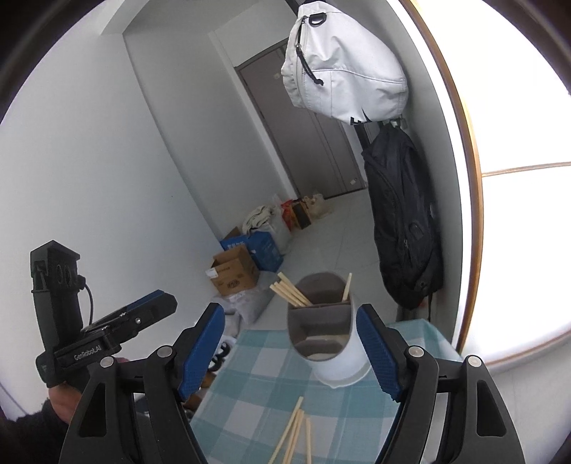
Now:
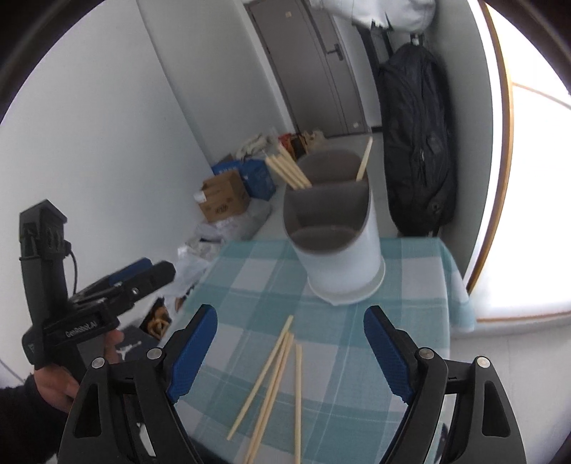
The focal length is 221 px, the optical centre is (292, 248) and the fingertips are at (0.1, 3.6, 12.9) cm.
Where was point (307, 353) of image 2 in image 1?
[314, 424]
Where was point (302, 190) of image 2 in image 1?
[302, 308]
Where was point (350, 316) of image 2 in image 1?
[346, 395]
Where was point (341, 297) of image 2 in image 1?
[339, 383]
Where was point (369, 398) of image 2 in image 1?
[361, 454]
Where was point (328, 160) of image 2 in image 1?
[320, 280]
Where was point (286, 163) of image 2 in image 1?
[286, 287]
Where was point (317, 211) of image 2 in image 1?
[314, 322]
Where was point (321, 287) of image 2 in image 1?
[323, 376]
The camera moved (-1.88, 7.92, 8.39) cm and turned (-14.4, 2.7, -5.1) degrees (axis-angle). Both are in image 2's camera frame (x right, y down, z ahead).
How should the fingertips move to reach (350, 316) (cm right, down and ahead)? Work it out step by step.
Same point in image 1: (346, 395)
Lens distortion: too large to triangulate
Depth ≈ 27.5 cm
Right of the camera ≈ 7.7 cm
Down from the camera ≈ 8.9 cm
From the fingertips = (right, down, depth) - fingertips = (7.7, 8.9, 27.5) - (0.1, 3.6, 12.9) = (7.6, 5.3, 14.6) cm
Would the fingertips close on that exact spot? no
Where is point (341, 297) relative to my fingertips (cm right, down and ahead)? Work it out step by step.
Same point in image 1: (339, 383)
Lens distortion: too large to triangulate
Depth ≈ 27.6 cm
Right of the camera ≈ 6.4 cm
Down from the camera ≈ 6.4 cm
From the fingertips = (right, down, depth) - fingertips = (6.4, 6.4, 27.6) - (0.1, 3.6, 12.9) = (6.3, 2.8, 14.7) cm
Would the fingertips close on that exact spot? no
